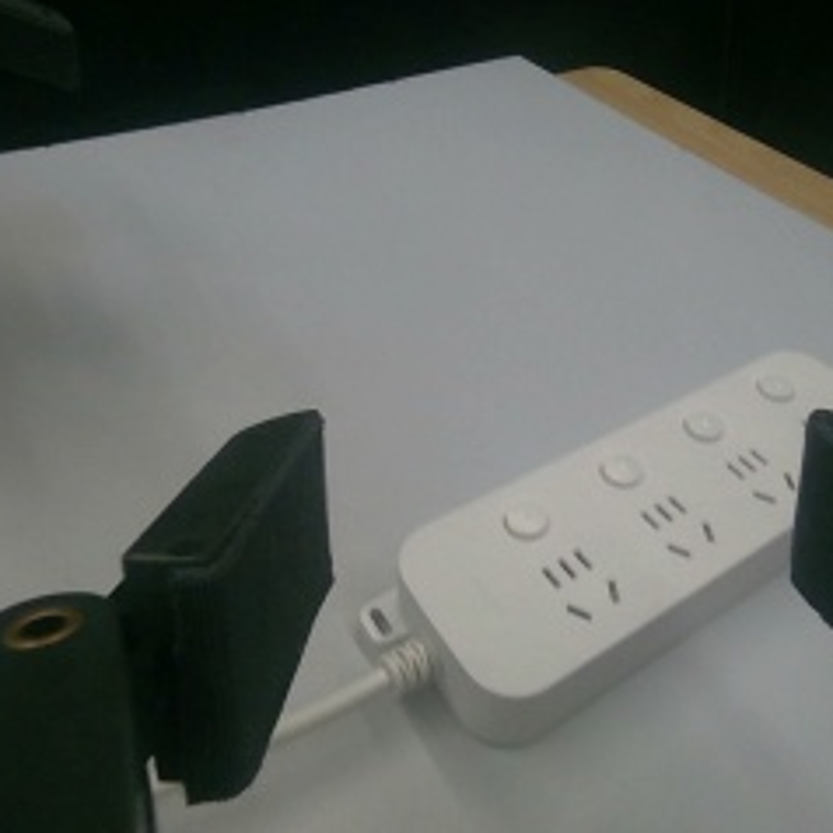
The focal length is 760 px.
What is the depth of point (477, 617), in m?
0.227
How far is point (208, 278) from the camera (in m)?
0.401
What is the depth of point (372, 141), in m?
0.534
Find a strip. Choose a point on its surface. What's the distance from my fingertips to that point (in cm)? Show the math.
Where the fingertips would meet: pixel (538, 456), depth: about 11.2 cm
Strip: pixel (638, 533), depth: about 25.4 cm
Forward = object depth - fingertip depth = 25.4 - 11.2 = 14.2 cm
Right of the fingertips: about 4.5 cm
Down from the fingertips: about 3.4 cm
Distance = sqrt(forward^2 + right^2 + down^2) = sqrt(14.2^2 + 4.5^2 + 3.4^2) = 15.3 cm
